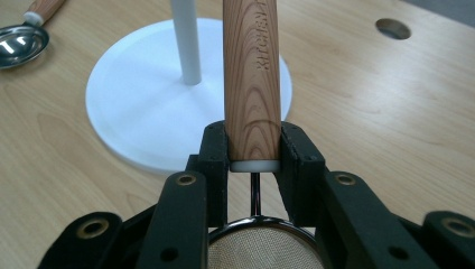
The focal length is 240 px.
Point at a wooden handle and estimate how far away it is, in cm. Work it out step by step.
Position in the image: (250, 15)
Edges: (224, 80), (278, 79)
Span in pixels = sqrt((278 - 224)^2 + (80 - 79)^2) = 54 px
True span: about 2.2 cm
Depth = focal length * true span / span in pixels = 240 * 2.2 / 54 = 9.8 cm
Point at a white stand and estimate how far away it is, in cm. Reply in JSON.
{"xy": [150, 112], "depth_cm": 22.9}
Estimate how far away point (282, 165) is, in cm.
9.3
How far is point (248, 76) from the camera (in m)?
0.094
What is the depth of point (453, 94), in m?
0.280
